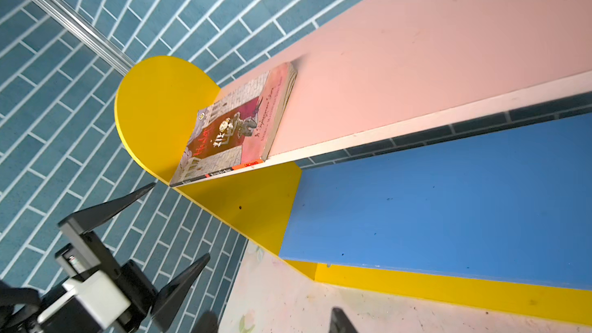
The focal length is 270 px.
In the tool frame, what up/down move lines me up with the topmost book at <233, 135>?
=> Down by 35 millimeters
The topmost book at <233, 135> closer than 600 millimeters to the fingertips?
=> Yes
